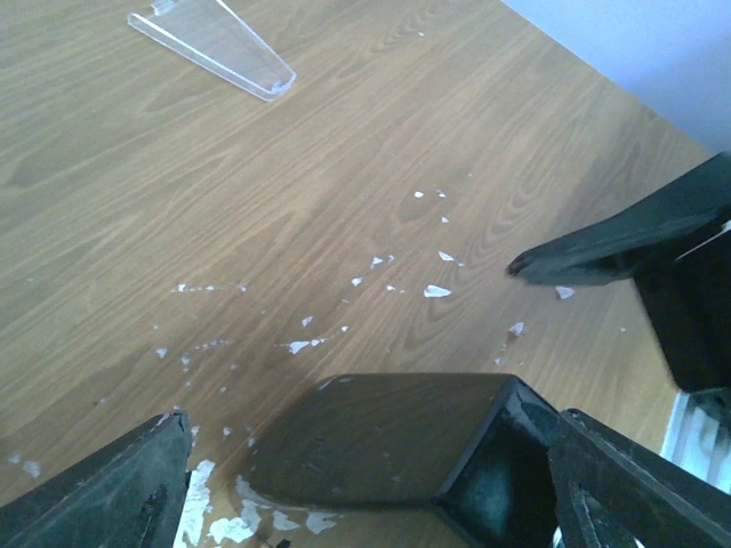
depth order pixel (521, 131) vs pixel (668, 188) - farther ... pixel (521, 131)
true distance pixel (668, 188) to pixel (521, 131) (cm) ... 34.3
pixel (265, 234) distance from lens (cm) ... 32.9
